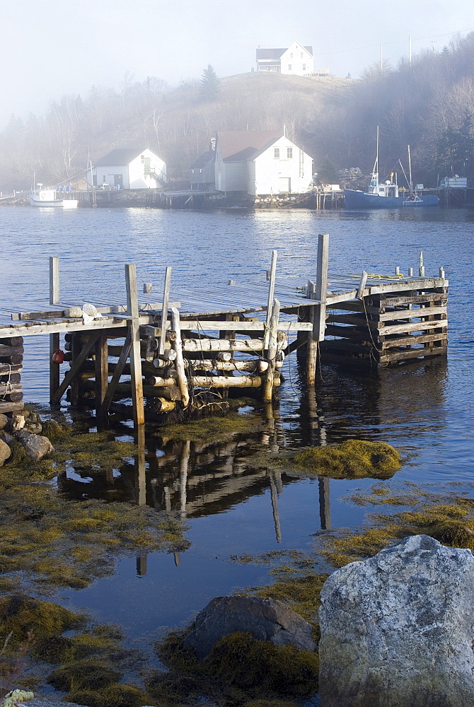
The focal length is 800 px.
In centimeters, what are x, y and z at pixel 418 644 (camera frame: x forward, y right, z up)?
(580, 132, -211)

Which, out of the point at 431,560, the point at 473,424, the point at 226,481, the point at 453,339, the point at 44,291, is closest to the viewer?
the point at 431,560

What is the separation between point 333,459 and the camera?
14531mm

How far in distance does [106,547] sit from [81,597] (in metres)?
1.47

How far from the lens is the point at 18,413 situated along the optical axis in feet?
50.5

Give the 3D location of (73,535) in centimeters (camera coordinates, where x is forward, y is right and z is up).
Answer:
(1115, -227, -254)

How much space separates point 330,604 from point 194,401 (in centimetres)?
1167

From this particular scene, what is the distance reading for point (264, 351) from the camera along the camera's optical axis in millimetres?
18969

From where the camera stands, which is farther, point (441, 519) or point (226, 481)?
point (226, 481)

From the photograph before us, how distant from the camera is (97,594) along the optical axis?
9375 mm

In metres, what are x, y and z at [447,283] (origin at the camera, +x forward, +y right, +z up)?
(24.02, 6.32, 2.12)

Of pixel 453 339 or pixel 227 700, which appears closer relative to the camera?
pixel 227 700

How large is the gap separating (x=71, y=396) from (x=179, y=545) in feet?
28.2

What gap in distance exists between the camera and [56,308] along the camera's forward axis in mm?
18344

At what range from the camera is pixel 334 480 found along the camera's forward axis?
45.4 ft

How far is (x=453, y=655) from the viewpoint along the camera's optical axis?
5.77 metres

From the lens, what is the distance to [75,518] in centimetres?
1180

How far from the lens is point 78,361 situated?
18094 millimetres

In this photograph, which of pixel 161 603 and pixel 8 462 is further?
pixel 8 462

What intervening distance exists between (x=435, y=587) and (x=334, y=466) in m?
8.42

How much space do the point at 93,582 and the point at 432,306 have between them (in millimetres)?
17070

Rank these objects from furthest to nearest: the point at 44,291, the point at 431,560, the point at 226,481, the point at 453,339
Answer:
the point at 44,291 > the point at 453,339 > the point at 226,481 > the point at 431,560

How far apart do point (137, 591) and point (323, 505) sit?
4.04 metres
